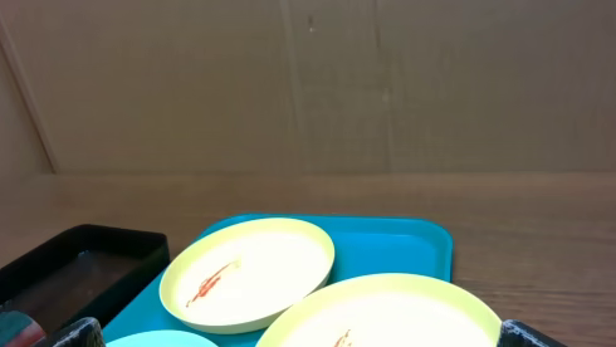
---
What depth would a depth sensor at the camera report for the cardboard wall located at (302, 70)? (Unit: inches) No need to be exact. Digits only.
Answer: 25
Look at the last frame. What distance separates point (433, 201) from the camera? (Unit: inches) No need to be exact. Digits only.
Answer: 21
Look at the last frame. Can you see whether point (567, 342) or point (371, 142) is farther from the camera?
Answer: point (371, 142)
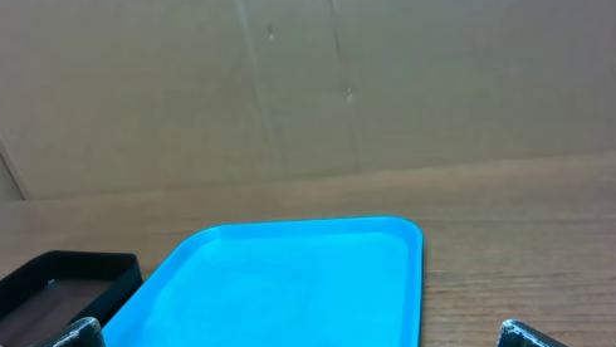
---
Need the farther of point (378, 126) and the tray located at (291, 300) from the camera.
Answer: point (378, 126)
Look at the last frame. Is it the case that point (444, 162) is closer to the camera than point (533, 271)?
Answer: nope
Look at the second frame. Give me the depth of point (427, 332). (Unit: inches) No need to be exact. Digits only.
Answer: 13
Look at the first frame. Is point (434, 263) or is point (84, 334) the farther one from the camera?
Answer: point (434, 263)
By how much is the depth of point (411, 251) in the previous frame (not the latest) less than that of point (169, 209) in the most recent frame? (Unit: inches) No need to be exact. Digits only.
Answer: 10
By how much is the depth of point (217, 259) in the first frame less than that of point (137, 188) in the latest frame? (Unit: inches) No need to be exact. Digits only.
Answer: 14
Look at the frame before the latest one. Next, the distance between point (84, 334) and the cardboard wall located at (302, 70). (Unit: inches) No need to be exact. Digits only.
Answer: 23
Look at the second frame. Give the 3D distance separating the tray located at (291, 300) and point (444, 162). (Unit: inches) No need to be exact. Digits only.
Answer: 13
